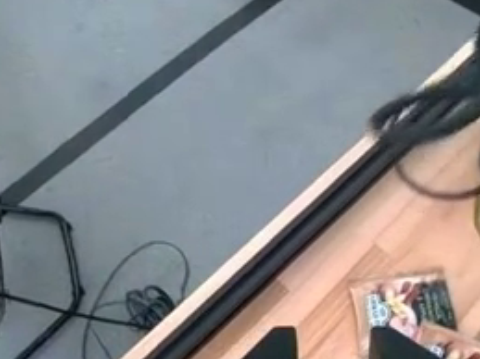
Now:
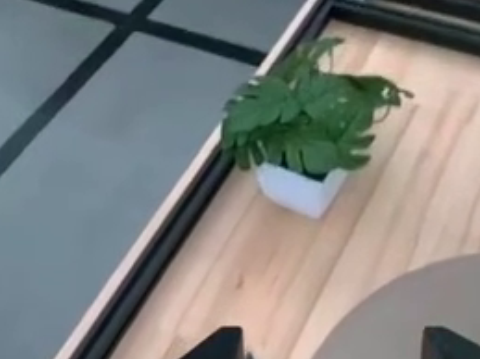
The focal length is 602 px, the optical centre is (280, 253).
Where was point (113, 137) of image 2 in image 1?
[308, 50]
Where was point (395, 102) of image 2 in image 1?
out of view
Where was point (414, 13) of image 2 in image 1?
out of view
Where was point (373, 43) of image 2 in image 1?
out of view
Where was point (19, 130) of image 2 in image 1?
[221, 24]
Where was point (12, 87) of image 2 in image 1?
out of view
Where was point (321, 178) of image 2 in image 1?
out of view
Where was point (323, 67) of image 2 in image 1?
out of view
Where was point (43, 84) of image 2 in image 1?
out of view
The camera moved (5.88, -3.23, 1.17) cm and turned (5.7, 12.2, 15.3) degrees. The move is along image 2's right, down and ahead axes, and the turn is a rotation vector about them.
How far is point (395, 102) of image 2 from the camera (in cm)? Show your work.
Same point in image 1: out of view, so can't triangulate
Estimated depth ≈ 48.9 cm
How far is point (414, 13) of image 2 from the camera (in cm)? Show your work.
Same point in image 1: out of view, so can't triangulate
Estimated depth ≈ 66.1 cm
